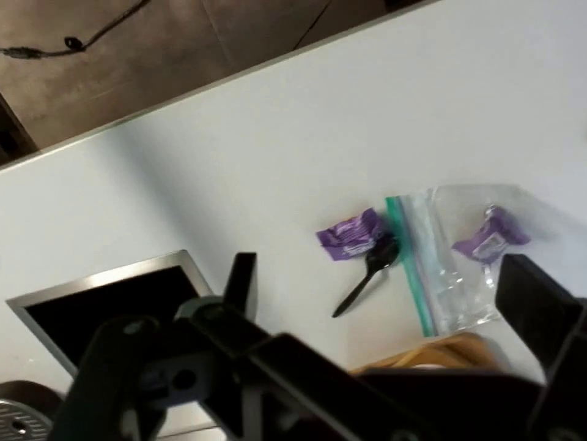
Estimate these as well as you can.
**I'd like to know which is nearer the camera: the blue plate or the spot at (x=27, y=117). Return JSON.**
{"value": null}

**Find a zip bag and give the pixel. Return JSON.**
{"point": [448, 287]}

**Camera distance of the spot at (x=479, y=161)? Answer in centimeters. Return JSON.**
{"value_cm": 41.5}

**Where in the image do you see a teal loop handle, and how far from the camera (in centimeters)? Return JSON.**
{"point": null, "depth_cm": null}

